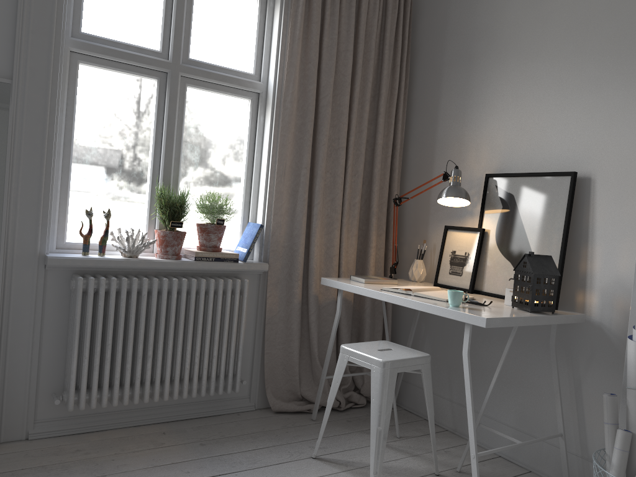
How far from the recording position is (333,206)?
3.12 m

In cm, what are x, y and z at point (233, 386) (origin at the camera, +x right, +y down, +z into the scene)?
(-44, 78, 289)

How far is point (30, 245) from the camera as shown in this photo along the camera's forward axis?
7.83ft

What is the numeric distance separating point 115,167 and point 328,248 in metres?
1.20

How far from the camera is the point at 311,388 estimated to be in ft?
10.1

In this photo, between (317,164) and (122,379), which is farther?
(317,164)

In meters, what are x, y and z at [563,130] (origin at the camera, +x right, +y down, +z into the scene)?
(1.13, -0.49, 2.54)

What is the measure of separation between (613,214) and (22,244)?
8.28ft

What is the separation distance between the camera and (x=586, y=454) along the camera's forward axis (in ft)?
7.76

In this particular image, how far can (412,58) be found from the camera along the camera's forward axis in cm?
342

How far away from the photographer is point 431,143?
324 centimetres

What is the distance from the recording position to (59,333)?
2.50 metres

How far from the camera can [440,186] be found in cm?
316

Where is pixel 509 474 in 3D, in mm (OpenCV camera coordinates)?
(874, 1084, 2513)

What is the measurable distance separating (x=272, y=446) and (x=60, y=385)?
1013 millimetres

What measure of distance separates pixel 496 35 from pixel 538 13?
0.82ft

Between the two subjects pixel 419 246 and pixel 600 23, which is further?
pixel 419 246

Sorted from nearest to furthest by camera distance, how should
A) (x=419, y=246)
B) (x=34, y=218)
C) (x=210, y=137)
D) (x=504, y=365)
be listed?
(x=34, y=218) < (x=504, y=365) < (x=210, y=137) < (x=419, y=246)

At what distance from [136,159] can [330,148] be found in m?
1.05

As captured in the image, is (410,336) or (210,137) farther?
(410,336)

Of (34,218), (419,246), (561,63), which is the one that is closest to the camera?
(34,218)

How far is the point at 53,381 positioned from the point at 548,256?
88.7 inches

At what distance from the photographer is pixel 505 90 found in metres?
2.82
